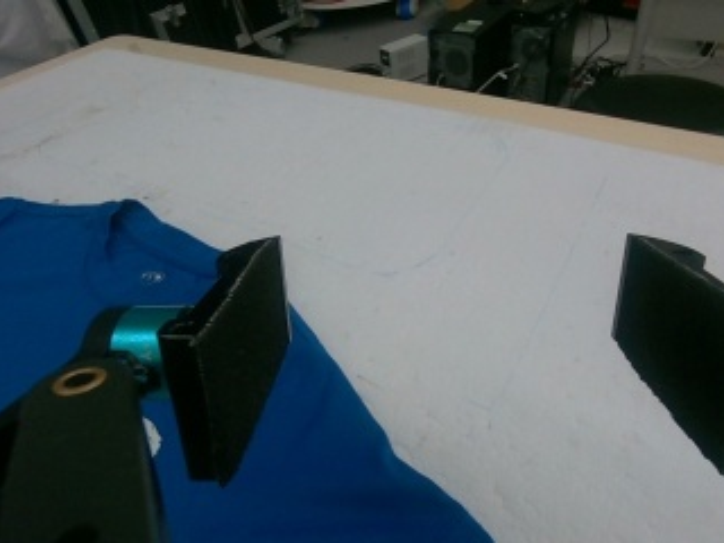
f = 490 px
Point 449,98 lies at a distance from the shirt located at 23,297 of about 36.1 cm.
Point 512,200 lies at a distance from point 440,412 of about 16.6 cm.
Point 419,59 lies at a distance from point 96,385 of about 216.4 cm.
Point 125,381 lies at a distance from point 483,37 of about 166.0 cm.
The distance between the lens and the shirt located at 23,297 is 31.7 cm.
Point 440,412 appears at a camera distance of 21.9 cm.
